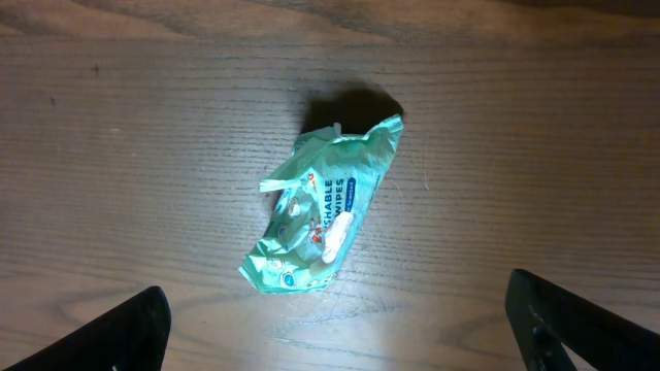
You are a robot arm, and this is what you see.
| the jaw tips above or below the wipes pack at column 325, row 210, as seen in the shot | below |
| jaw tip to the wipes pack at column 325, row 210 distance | 2.7 in |
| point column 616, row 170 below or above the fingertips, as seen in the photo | above |
